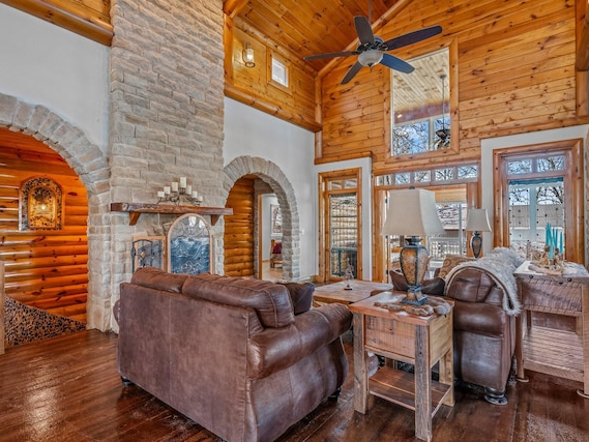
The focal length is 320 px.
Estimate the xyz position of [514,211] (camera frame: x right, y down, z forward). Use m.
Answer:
(3.57, -0.15, 5.34)

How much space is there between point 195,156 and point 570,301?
447 centimetres

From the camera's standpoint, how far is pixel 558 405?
7.56ft

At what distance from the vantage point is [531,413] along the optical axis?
220 cm

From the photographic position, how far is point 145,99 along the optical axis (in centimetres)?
411

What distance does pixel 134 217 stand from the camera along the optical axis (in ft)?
12.7

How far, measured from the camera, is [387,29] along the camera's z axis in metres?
6.52

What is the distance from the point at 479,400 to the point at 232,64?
5688mm

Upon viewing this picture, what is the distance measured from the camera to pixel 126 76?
12.8 ft

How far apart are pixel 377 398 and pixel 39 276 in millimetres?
5874

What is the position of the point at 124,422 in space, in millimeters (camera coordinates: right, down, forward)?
(-1102, 1308, 2062)

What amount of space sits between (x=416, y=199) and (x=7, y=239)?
6230 mm

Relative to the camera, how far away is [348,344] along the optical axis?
356 cm

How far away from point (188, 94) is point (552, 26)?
18.3 feet

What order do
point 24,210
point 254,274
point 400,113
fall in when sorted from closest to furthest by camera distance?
point 24,210
point 400,113
point 254,274

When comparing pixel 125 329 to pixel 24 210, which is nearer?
pixel 125 329

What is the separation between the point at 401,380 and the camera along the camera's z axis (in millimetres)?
2357

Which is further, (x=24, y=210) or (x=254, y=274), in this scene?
(x=254, y=274)

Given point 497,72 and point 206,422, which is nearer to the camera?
point 206,422

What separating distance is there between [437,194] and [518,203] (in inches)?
88.5

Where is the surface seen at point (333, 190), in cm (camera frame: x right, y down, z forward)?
(88, -68, 734)

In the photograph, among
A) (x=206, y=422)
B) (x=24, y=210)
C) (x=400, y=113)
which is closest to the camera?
(x=206, y=422)

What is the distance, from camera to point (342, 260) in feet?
23.7
